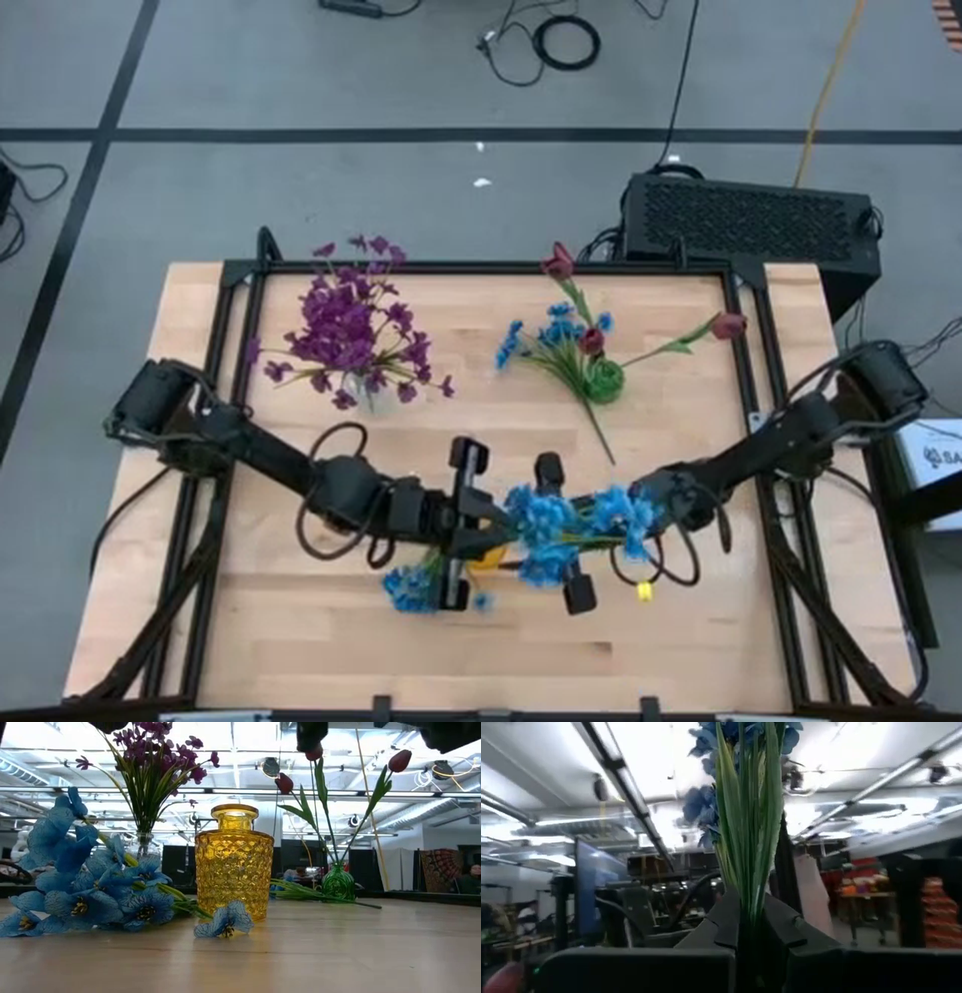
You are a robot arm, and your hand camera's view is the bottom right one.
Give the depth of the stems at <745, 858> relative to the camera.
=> 9.8 centimetres
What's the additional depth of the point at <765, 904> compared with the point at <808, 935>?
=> 2.2 centimetres
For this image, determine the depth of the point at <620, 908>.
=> 39.8 centimetres
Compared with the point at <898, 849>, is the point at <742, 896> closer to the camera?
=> yes
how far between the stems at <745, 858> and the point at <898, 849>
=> 579.8 centimetres
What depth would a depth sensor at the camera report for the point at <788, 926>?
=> 6.9 centimetres
